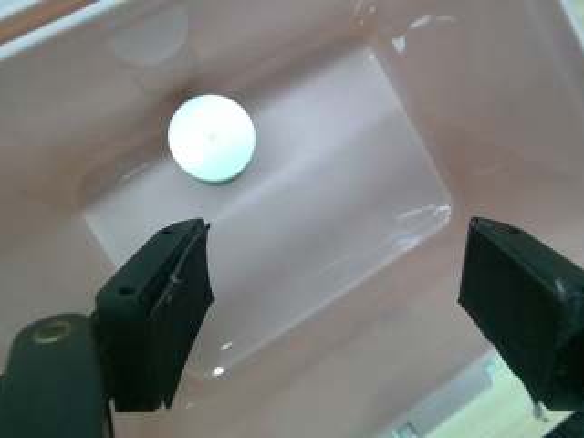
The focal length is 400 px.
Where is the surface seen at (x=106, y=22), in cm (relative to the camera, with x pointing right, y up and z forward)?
(-5.9, 6.2, 12.5)

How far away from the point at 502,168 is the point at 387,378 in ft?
0.43

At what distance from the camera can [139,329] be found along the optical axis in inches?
2.66

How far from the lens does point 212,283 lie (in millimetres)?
239

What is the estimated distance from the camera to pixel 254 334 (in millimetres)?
245

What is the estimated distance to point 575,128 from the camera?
0.544 feet

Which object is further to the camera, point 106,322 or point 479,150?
point 479,150

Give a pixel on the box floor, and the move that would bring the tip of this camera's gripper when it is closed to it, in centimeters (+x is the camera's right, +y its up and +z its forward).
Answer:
[322,192], offset (0.8, 2.4, 13.5)

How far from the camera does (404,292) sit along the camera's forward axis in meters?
0.23

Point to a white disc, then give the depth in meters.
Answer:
[212, 139], 0.181 meters

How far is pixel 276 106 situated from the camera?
24.2cm

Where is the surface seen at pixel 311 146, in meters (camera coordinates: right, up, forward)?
(0.012, 0.045, 0.246)

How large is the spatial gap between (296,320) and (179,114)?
142mm

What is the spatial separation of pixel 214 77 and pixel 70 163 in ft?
0.30

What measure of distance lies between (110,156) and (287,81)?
11.3 cm

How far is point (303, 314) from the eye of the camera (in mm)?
250

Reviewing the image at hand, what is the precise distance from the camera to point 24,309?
13.1cm

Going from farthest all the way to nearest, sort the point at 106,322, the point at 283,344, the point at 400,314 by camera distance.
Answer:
the point at 283,344 > the point at 400,314 > the point at 106,322

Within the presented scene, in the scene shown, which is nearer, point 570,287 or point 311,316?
point 570,287
